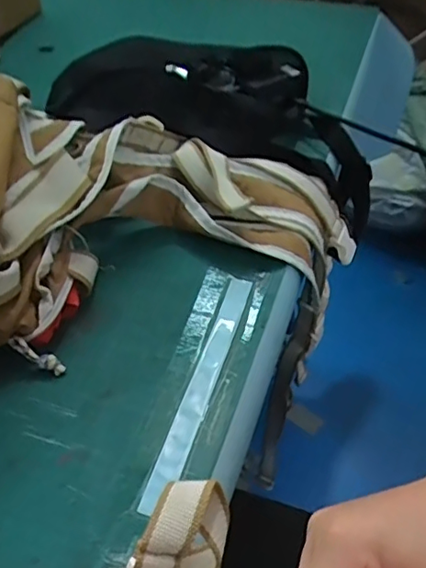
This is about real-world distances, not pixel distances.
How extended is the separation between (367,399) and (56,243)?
99.8 centimetres

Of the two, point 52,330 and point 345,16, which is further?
point 345,16

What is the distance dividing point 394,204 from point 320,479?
2.358 feet

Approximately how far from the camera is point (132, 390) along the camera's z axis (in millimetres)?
420

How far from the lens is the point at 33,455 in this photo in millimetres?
386

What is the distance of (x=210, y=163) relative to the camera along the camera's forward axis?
20.74 inches

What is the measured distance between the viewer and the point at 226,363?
0.430 metres

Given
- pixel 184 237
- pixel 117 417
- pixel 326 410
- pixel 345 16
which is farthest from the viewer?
pixel 326 410

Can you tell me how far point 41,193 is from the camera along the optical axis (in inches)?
18.35

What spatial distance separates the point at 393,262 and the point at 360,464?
0.559 meters

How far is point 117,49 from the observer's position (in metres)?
0.622

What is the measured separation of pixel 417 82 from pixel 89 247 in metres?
1.144

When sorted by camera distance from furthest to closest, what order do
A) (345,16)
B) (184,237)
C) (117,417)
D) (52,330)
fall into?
1. (345,16)
2. (184,237)
3. (52,330)
4. (117,417)

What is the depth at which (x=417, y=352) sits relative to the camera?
1.375 m

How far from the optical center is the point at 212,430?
395 millimetres

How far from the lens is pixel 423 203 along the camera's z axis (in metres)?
1.420

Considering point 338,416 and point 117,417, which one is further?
point 338,416

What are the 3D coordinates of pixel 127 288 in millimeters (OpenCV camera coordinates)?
(-75, 4, 496)

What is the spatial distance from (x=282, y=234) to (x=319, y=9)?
395mm

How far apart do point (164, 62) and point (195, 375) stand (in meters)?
0.358

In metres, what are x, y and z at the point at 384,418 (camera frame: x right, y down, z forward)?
(0.389, 0.306, 1.256)

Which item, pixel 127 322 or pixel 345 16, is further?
pixel 345 16

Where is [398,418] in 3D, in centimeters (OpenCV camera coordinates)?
(42.2, 30.5, 125.4)
